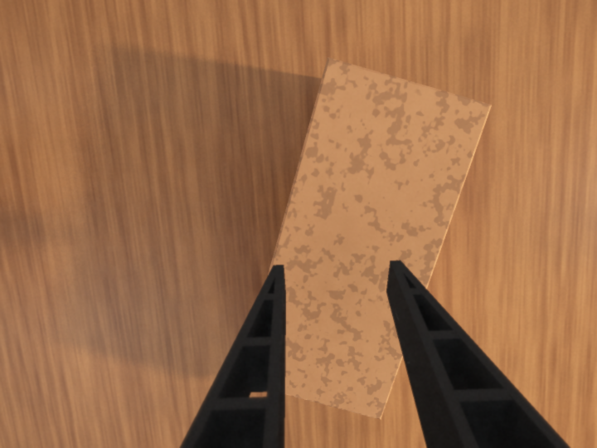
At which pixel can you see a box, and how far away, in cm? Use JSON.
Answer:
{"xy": [364, 219], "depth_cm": 13.1}

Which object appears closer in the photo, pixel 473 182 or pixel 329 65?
pixel 329 65

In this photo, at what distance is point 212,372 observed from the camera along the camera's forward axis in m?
0.179

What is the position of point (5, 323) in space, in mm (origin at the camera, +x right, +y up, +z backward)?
(-137, -47, -177)

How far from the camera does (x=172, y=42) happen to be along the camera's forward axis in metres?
0.155

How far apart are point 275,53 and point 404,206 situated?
82 millimetres

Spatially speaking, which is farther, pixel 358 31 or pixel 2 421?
pixel 2 421

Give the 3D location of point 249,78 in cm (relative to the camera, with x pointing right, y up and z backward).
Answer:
(-2.0, 6.0, -15.7)

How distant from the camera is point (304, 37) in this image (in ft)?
0.503

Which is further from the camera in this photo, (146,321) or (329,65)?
(146,321)

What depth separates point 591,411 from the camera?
178 millimetres

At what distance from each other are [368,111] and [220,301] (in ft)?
0.343

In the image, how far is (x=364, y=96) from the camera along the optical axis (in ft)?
0.407

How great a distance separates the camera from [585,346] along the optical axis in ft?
0.567

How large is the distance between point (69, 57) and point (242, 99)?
0.073 m

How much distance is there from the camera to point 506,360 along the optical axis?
0.574 feet

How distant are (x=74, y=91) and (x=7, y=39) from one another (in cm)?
3.3

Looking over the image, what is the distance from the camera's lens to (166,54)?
0.156 metres
